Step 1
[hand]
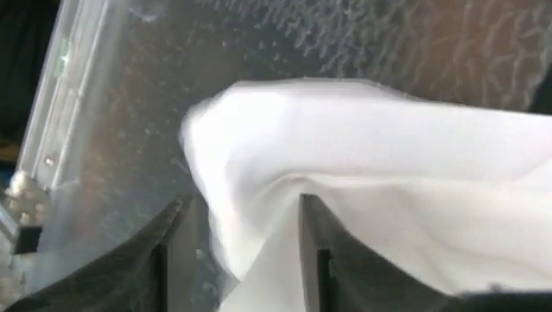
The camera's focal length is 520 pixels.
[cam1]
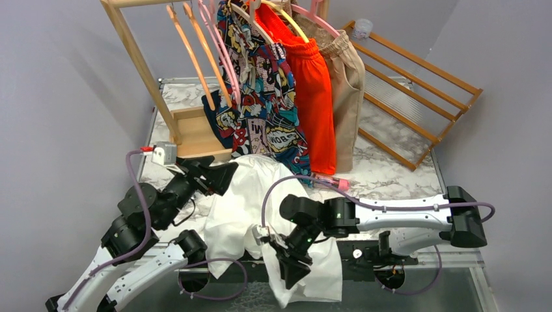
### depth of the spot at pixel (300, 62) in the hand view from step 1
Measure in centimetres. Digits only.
34.2

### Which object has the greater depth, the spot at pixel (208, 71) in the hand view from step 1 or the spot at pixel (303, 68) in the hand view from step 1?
spot at pixel (208, 71) in the hand view from step 1

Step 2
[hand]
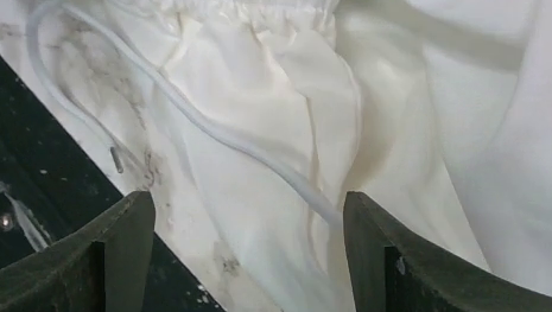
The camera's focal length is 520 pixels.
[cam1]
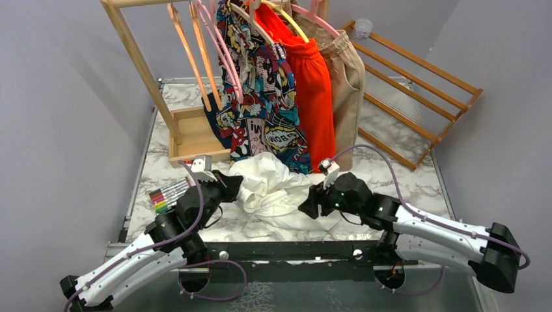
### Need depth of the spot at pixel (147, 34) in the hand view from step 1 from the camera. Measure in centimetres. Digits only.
44.9

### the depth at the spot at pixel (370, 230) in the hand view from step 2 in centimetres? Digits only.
11.2

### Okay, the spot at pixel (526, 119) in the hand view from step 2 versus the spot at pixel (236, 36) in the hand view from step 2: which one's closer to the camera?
spot at pixel (526, 119) in the hand view from step 2

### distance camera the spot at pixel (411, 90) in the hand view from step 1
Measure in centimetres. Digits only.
29.1

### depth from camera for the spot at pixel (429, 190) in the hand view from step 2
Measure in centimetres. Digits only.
22.6

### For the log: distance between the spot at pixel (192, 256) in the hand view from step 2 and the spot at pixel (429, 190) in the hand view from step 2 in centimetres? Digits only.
12.8

